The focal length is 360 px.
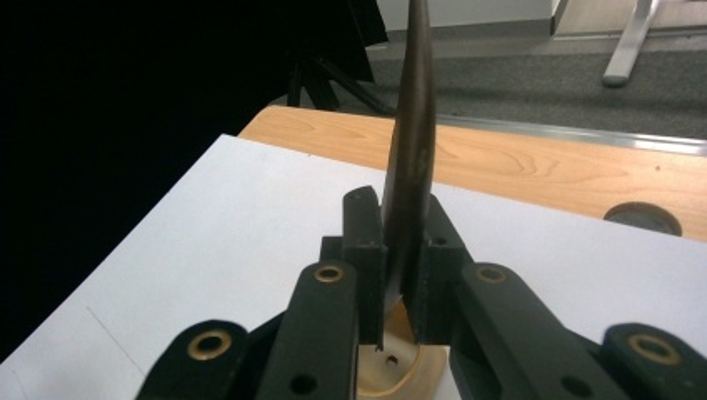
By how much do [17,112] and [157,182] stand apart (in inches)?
14.44

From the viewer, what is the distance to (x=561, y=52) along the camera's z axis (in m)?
1.36

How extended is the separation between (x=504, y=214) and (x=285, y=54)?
1329mm

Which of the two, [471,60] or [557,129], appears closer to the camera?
[557,129]

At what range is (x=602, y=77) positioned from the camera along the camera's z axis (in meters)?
1.18

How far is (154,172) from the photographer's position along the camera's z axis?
1099 millimetres

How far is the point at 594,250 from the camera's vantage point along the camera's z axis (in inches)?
10.63

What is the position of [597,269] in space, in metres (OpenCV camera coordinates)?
(0.178, 0.051, 0.261)

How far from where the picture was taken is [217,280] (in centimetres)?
39.1

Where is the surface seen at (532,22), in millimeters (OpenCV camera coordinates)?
(735, -724, 1471)

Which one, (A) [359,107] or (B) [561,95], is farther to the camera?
(A) [359,107]

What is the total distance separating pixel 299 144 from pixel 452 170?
234mm

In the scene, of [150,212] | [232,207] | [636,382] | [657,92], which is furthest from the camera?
[657,92]

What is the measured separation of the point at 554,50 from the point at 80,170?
162.4cm

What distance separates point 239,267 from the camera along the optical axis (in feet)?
1.29

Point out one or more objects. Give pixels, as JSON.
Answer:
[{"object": "wooden cup", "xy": [401, 367]}]

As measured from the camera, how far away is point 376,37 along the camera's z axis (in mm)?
1836

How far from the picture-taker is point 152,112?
3.467ft
